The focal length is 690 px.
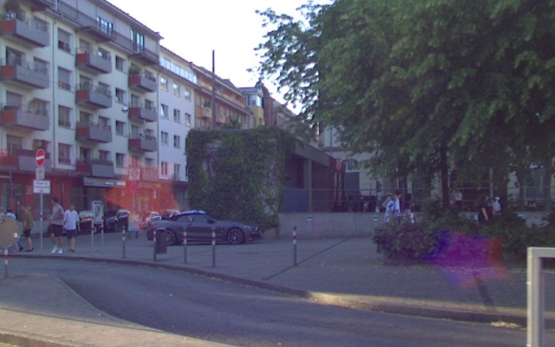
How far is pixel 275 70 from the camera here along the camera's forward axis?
107ft

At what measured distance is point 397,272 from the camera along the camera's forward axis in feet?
49.2

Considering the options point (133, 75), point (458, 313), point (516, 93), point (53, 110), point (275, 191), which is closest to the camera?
point (458, 313)

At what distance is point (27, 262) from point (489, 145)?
14.5m

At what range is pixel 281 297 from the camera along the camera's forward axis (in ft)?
39.1

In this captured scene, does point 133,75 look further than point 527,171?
Yes

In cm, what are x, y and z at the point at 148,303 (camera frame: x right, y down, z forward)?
(-210, 206, 1093)

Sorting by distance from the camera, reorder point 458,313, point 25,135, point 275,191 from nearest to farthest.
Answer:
point 458,313, point 275,191, point 25,135

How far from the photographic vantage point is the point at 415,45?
1526 cm

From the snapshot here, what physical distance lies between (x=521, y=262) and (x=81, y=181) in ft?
141

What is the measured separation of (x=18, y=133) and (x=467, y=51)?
36.1 m

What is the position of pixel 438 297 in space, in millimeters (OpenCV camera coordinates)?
(2474, 1880, 10931)

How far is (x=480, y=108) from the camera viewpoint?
14509 millimetres

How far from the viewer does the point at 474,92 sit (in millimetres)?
15321

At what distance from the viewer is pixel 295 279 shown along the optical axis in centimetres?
1424

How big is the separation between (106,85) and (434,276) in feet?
159

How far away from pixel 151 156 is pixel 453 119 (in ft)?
181

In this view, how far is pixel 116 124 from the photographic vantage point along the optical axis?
198ft

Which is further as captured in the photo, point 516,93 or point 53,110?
point 53,110

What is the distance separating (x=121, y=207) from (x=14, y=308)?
51.4 m

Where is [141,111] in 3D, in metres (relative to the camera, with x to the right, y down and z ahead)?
(-12.43, -5.47, 62.03)

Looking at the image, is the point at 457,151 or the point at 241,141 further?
the point at 241,141

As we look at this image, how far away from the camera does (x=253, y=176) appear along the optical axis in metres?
31.3
